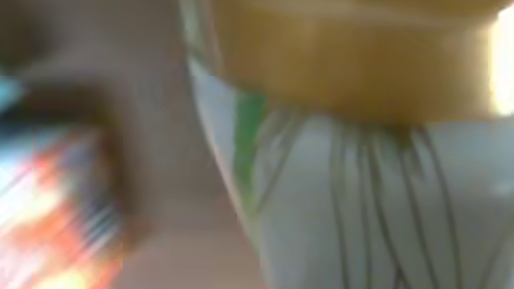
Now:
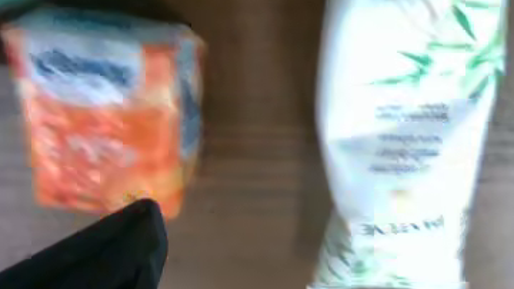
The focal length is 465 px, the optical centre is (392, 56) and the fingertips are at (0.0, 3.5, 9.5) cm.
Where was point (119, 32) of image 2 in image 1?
[7, 144]
